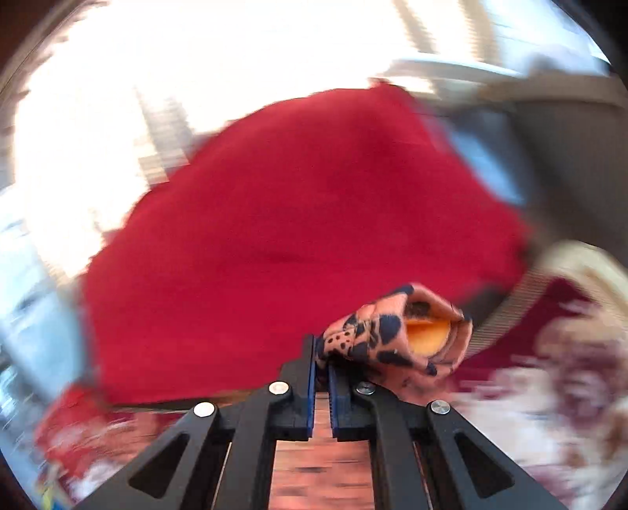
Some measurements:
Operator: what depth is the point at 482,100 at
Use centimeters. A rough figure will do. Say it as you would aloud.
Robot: thirty-eight centimetres
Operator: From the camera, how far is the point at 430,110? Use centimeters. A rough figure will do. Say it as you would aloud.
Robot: thirty-four centimetres
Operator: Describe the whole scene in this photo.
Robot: A black two-fingered gripper holds a bunched piece of orange-pink fabric with dark spots. Behind it is a large piece of red cloth, with floral-patterned fabric at the lower right and pale blue material at the left. The background is bright at the top and blurred.
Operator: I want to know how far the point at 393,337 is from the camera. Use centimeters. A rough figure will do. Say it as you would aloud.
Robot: eight centimetres
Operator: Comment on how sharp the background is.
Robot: Blurry, with motion streaks.
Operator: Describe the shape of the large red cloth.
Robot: It is a broad mound with a rounded, sloping top.
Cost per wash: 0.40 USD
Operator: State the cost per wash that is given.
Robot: The cost per wash is 0.40 USD.
